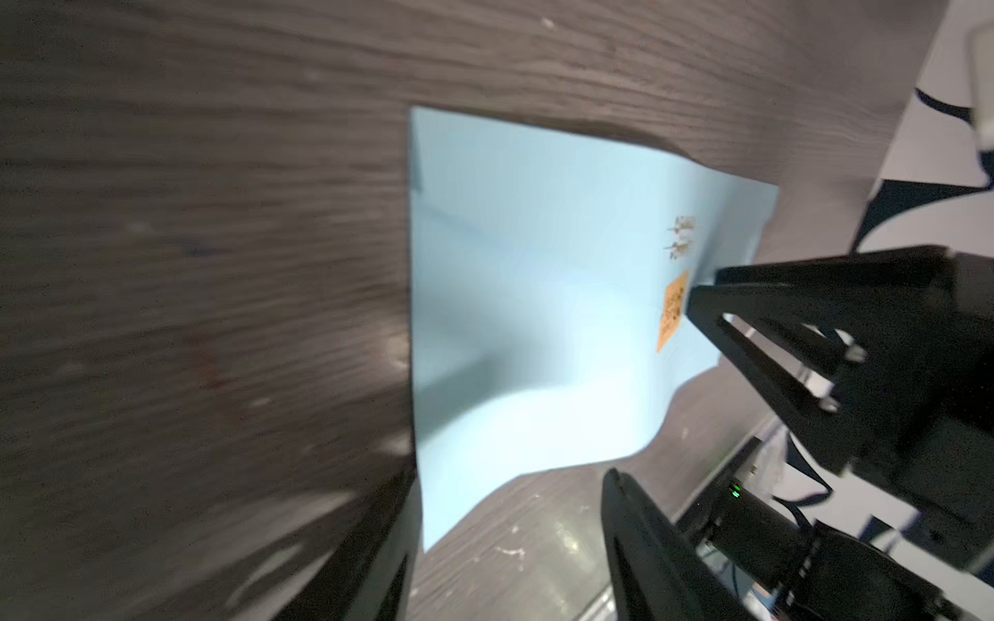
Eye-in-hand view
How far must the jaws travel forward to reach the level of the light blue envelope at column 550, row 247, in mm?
Approx. 29 millimeters
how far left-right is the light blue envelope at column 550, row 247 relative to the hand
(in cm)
Right: 1.3 centimeters
